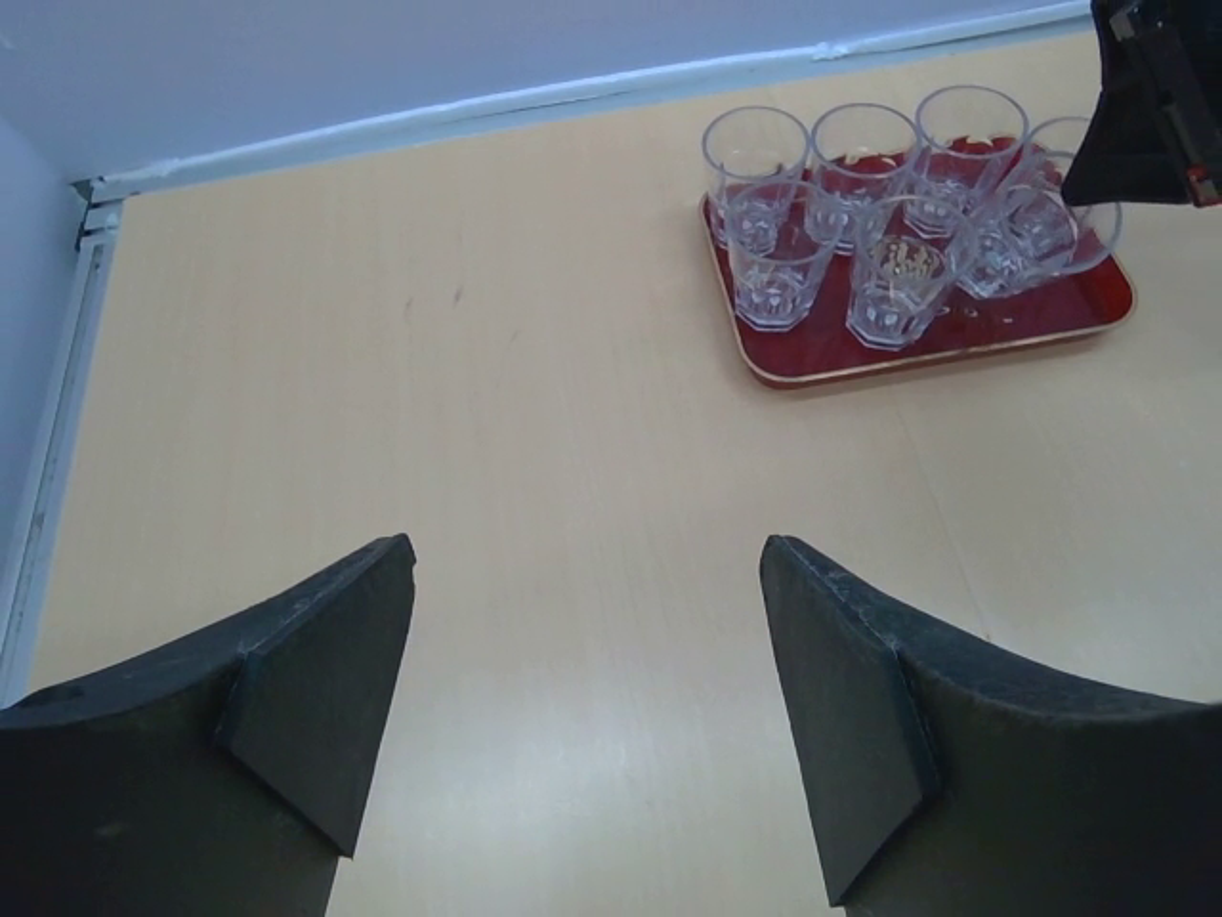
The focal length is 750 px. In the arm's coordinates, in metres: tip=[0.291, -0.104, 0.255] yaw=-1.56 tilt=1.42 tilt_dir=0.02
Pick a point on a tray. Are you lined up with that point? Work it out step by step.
Tray: pixel (917, 363)
Going straight down, the gripper lands at: (643, 758)
Gap right in the image ~ 0.168 m
Gap up in the image ~ 0.214 m
Image right, in the arm's axes = (cos(yaw), sin(yaw)) = (cos(-1.56), sin(-1.56)) = (0.011, -1.000)
Image up, in the arm's axes = (-sin(yaw), cos(yaw)) = (1.000, 0.011)
Move = gap right * image right + gap up * image up = 0.168 * (0.011, -1.000) + 0.214 * (1.000, 0.011) = (0.216, -0.166) m
Target = tip + move = (0.291, -0.104) + (0.216, -0.166) = (0.507, -0.270) m
Length of the move = sqrt(0.216**2 + (-0.166)**2) = 0.272 m
Lined up (within 0.02 m)? 0.272 >= 0.02, so no
